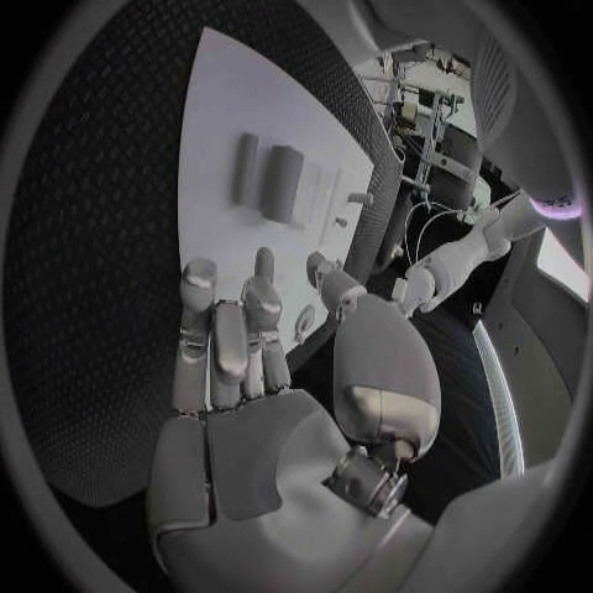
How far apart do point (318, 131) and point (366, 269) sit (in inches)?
22.95

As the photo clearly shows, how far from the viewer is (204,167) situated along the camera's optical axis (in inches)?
4.21

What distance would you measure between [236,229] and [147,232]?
0.085 meters

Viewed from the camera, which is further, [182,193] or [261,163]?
[261,163]

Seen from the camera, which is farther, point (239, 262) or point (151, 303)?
point (239, 262)

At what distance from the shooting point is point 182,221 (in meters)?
0.113

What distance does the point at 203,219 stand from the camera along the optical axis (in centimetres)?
12.7

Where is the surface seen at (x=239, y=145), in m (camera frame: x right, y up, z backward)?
(-0.047, 0.106, -0.118)

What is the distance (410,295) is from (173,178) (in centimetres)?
51.5

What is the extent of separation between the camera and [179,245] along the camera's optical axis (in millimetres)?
120

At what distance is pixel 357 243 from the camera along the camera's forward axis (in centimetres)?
45.0

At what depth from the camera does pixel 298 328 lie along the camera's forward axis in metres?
0.356

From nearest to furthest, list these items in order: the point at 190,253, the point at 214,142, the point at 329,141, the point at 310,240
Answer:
the point at 214,142, the point at 190,253, the point at 329,141, the point at 310,240

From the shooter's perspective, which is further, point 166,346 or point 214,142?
point 166,346

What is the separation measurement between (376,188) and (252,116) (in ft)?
1.332

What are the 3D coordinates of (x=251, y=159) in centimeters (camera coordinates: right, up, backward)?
(-3.5, 9.2, -12.0)

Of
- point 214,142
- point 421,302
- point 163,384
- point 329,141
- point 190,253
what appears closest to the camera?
point 214,142

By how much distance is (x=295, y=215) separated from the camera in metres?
0.211

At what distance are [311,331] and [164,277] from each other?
388 mm

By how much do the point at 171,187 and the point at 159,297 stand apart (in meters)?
0.080

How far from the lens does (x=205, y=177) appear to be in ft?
0.366

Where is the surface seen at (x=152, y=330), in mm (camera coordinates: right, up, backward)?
(-139, -28, -129)

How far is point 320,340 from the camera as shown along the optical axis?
0.578 m
